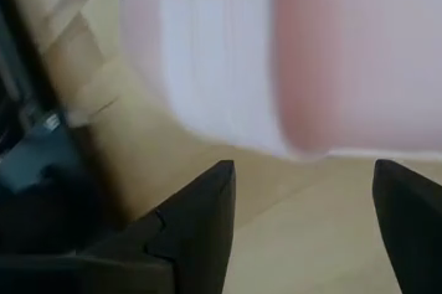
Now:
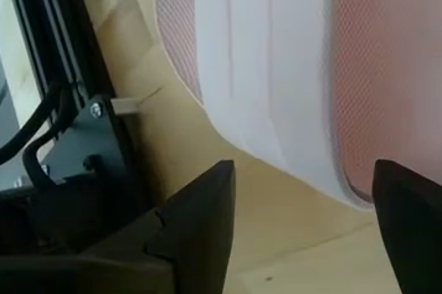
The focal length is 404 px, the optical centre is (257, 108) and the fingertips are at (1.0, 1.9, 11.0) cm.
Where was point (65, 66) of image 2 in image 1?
[8, 86]
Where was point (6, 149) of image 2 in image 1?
out of view
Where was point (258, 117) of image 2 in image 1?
[218, 106]
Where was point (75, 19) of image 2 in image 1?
[17, 43]
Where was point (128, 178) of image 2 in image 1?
[87, 182]
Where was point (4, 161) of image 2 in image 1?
out of view
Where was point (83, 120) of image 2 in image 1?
[36, 135]
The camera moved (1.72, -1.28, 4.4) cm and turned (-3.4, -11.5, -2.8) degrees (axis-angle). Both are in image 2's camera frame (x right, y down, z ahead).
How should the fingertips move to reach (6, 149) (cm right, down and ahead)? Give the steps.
In image 1: out of view, so can't triangulate
Depth ≈ 23.4 cm
Right of the camera ≈ -14.7 cm
Down from the camera ≈ 2.4 cm
From the fingertips = (right, down, depth) - fingertips = (-14.7, 2.4, 23.4) - (1.0, 1.9, 11.0) = (-15.7, 0.5, 12.4) cm
Between the fingers? no
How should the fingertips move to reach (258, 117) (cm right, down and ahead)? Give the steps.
In image 1: (218, 106)
Lens distortion: small
Corrected for the turn = (218, 106) rotated by (3.4, 11.5, 2.8) degrees = (300, 82)
Shift in x = 300 - 258 = 42 px
Pixels from centre = 300 - 257 = 43 px
Depth = (focal length × move right - pixels from centre × move ahead) / shift = (404 × 1.72 - 43 × 4.4) / 42 = (694.88 - 189.2) / 42 = 505.68 / 42 = 12.0 cm
Right of the camera = (x - centre x) × depth / focal length = (258 - 257) × 12.0 / 404 = 0.0 cm
Down from the camera = (y - centre y) × depth / focal length = (117 - 108) × 12.0 / 404 = 0.3 cm
From the fingertips = (right, down, depth) - fingertips = (0.0, 0.3, 12.0) - (1.0, 1.9, 11.0) = (-1.0, -1.6, 1.0) cm
Between the fingers? no
